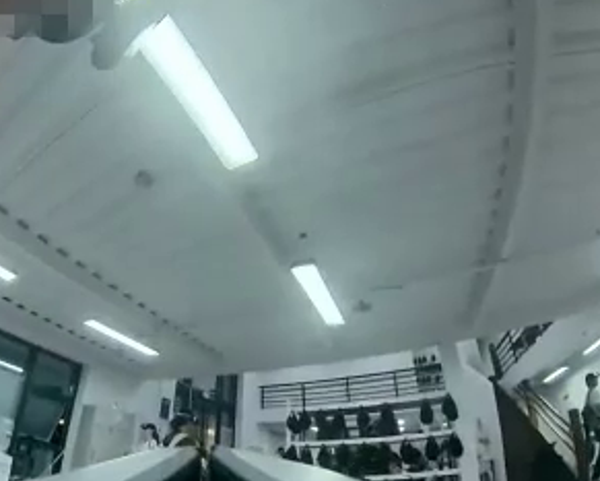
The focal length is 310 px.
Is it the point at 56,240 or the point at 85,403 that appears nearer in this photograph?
the point at 56,240

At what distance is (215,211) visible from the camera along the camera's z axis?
2.278m

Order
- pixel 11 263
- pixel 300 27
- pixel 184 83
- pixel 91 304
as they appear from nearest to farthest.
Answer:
1. pixel 184 83
2. pixel 300 27
3. pixel 11 263
4. pixel 91 304

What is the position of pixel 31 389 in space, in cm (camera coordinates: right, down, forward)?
(-374.8, 206.7, 302.0)

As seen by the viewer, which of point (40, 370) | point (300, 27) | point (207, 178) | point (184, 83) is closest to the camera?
point (184, 83)

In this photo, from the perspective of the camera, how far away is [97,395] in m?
3.513

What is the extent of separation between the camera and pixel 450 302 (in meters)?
3.633

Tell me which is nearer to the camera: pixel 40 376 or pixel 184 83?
pixel 184 83

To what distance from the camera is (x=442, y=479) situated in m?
2.753

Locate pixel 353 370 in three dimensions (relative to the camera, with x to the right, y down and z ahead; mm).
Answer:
(1219, 2679, 6350)

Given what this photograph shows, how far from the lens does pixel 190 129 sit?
5.074 ft

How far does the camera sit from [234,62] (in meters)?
1.509

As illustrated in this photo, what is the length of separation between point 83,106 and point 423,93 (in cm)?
192.2

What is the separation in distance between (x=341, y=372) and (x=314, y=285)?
180.62 inches

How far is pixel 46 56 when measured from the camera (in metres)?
1.211

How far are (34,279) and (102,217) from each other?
126.1cm

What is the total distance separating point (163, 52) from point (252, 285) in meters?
2.347

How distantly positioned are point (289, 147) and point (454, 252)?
1.895 meters

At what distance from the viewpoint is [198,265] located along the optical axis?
2.746 m

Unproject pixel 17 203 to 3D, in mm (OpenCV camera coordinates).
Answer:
(-2189, -394, 1843)

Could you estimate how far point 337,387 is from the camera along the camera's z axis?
246.73 inches

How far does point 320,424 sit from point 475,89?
133.36 inches

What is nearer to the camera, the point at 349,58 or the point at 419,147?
the point at 349,58
